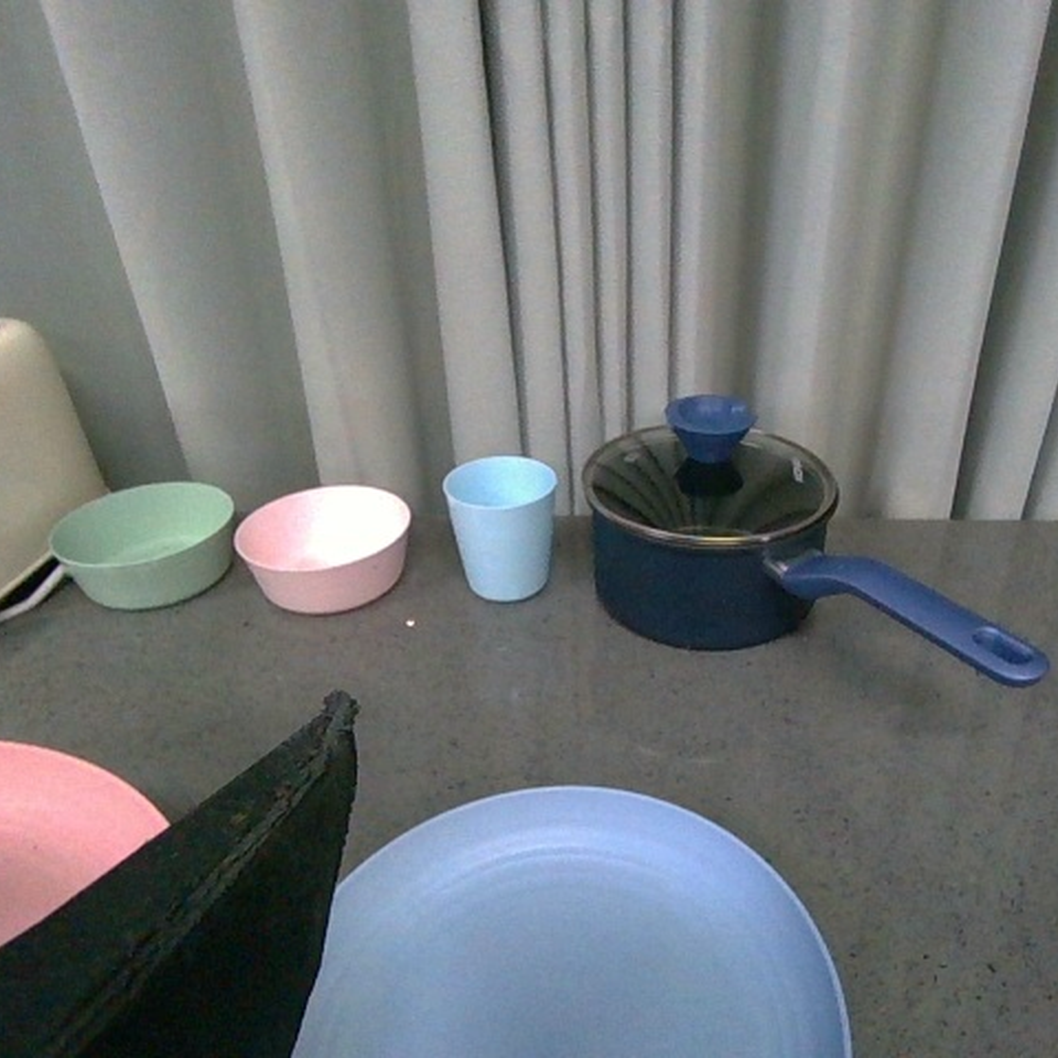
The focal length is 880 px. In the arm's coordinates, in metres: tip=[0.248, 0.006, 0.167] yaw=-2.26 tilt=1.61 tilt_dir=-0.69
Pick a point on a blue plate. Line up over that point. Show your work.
Blue plate: pixel (578, 929)
Where the gripper would land: below the image
Error right in the image ≈ -0.045 m
Error up in the image ≈ 0.186 m
Image right, in the arm's axes = (cos(yaw), sin(yaw)) = (cos(-2.26), sin(-2.26)) = (-0.636, -0.772)
Image up, in the arm's axes = (-sin(yaw), cos(yaw)) = (0.772, -0.636)
Move = error right × image right + error up × image up = -0.045 × (-0.636, -0.772) + 0.186 × (0.772, -0.636) = (0.172, -0.084) m
Target = tip + move = (0.248, 0.006) + (0.172, -0.084) = (0.420, -0.078) m
Length of the move = √(0.172² + (-0.084)²) = 0.191 m
Already lined up (within 0.02 m)? 0.191 ≥ 0.02, so no
